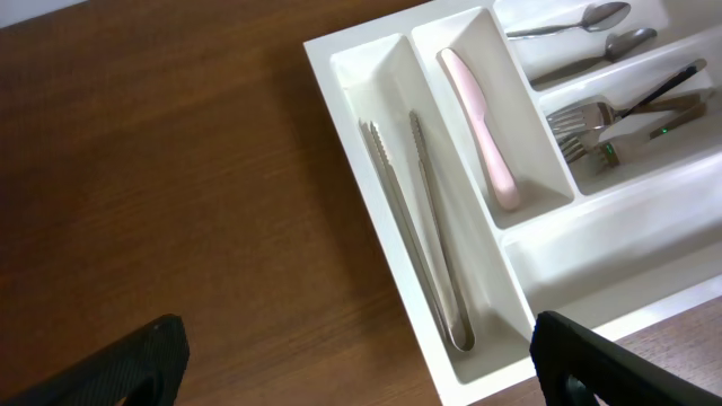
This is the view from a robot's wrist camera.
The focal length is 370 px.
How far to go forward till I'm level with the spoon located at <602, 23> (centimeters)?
36.0
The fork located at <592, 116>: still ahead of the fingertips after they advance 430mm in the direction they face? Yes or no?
No.
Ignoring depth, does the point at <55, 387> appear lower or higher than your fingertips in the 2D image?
Lower.
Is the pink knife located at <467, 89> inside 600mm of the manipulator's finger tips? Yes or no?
Yes.
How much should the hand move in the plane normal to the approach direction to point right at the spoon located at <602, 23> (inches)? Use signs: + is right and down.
+10.1, -3.0
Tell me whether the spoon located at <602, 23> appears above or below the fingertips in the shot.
Above.
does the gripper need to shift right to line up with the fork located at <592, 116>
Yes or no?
Yes.
